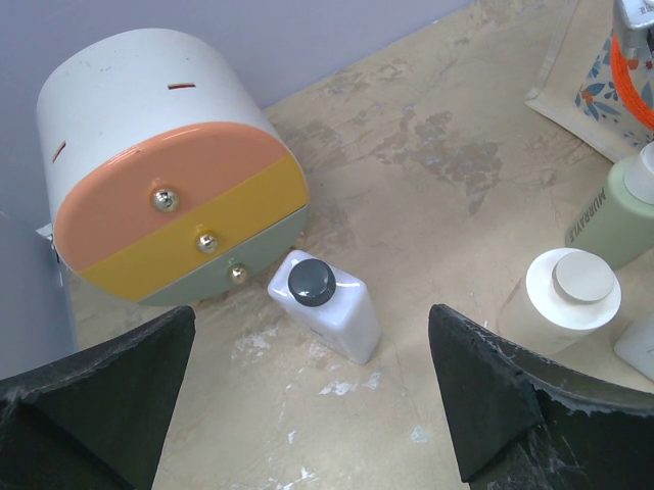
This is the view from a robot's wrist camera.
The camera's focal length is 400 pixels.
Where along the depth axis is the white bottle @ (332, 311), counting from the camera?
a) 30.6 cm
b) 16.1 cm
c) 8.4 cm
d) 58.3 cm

a)

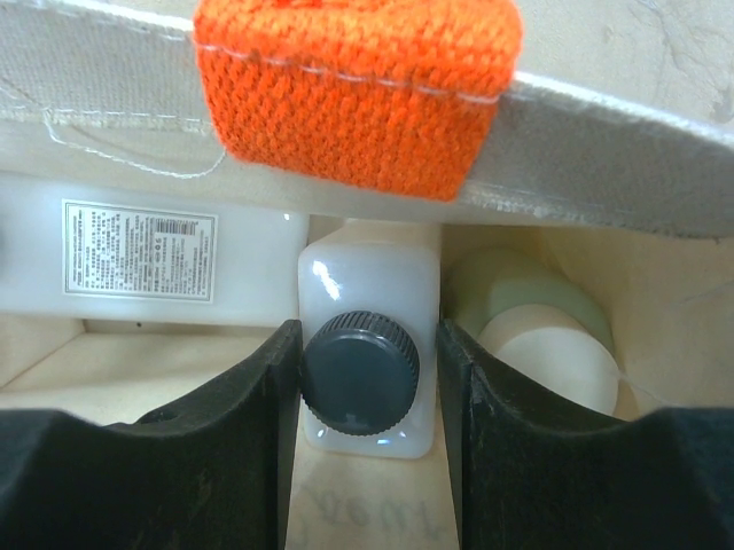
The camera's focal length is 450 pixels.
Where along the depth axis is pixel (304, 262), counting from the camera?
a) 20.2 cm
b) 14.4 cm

b)

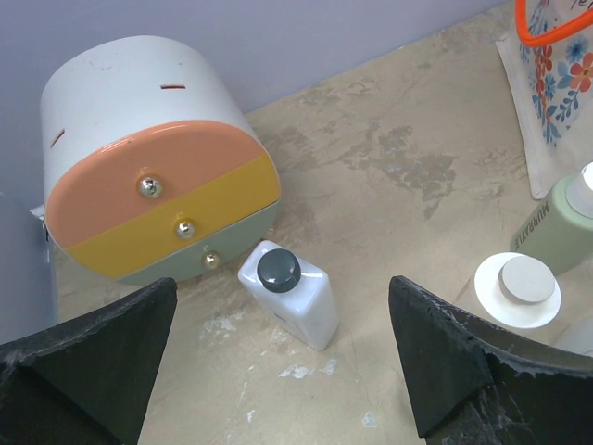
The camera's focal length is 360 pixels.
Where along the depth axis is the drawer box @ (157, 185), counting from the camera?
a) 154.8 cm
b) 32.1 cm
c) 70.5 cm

b)

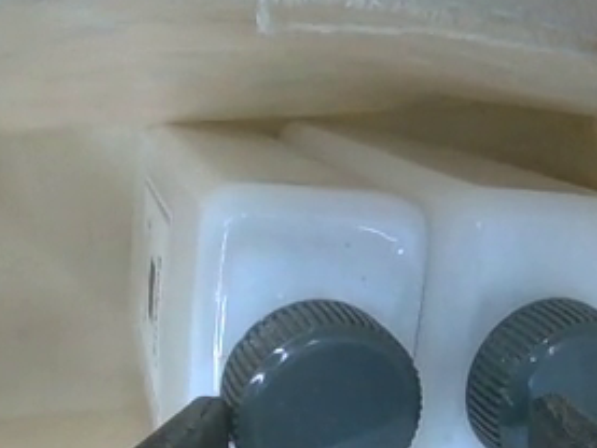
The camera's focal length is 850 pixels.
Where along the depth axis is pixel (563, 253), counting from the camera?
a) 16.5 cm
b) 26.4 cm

a)

